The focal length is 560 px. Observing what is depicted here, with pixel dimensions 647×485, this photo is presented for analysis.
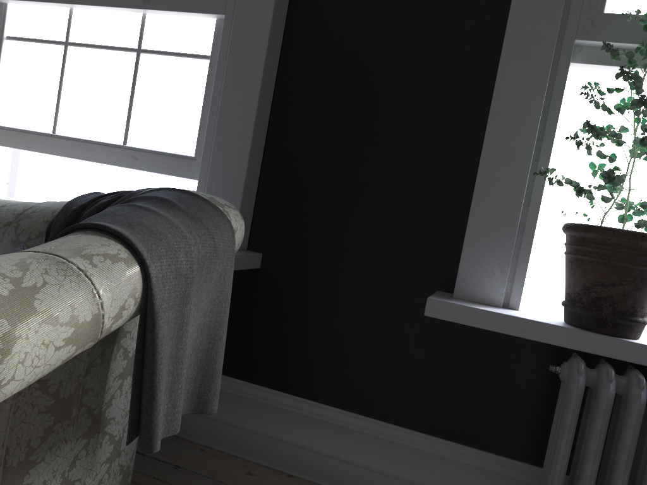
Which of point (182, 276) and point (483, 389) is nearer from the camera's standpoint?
point (182, 276)

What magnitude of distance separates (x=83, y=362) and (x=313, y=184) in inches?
53.6

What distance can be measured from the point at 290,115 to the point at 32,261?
5.32 feet

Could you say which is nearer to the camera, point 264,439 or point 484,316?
point 484,316

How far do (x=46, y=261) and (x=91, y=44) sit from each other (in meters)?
2.10

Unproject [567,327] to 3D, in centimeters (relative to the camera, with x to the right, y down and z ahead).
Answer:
(80, 24, 184)

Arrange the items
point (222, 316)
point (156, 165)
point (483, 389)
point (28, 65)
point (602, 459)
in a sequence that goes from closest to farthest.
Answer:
point (222, 316) < point (602, 459) < point (483, 389) < point (156, 165) < point (28, 65)

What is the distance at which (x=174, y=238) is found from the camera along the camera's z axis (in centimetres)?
122

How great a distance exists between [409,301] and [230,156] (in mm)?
966

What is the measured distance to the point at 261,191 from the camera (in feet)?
8.17

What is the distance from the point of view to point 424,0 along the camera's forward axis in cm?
226

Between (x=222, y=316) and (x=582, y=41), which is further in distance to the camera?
(x=582, y=41)

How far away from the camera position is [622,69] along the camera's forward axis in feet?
5.63

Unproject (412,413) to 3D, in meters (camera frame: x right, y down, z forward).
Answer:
(0.37, 0.66, 2.30)

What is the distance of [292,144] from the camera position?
2.44 m

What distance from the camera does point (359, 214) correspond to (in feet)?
7.72

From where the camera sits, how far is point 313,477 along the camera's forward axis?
7.85 feet

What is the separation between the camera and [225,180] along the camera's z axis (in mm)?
2391

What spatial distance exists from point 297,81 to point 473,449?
5.57 feet

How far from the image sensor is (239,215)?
5.30 ft

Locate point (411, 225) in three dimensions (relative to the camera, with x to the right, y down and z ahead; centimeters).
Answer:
(36, -11, 229)

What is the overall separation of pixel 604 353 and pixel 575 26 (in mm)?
1145

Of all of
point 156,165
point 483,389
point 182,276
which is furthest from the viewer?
point 156,165
